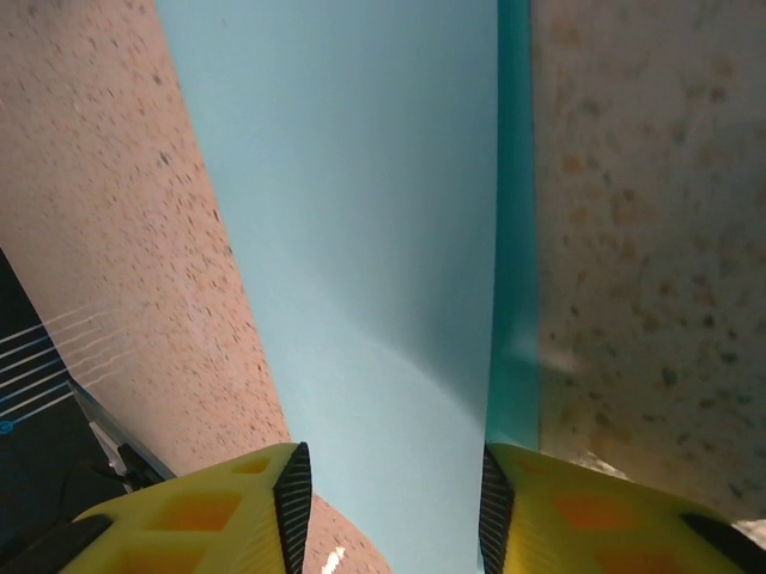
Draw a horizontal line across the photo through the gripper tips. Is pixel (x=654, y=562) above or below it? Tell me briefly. Pixel (x=654, y=562) appears below the gripper tips in the photo.
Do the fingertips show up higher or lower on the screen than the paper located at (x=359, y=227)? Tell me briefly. In the frame, the fingertips appear lower than the paper located at (x=359, y=227).
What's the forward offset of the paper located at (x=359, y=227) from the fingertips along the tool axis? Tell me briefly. 3.2 cm more.
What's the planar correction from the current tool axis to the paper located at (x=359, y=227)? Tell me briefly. Roughly 0.7 cm to the left and 3.9 cm up.
